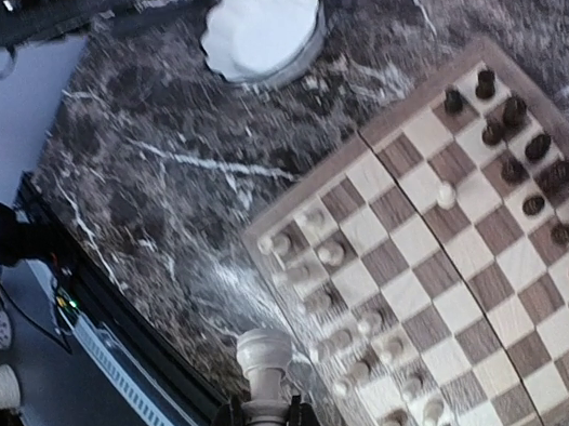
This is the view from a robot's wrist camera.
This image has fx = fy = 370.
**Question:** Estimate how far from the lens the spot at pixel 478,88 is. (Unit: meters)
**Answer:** Roughly 0.249 meters from the viewpoint.

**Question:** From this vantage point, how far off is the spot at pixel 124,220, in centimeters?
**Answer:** It's 45.9 centimeters away.

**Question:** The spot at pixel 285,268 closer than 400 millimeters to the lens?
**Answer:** yes

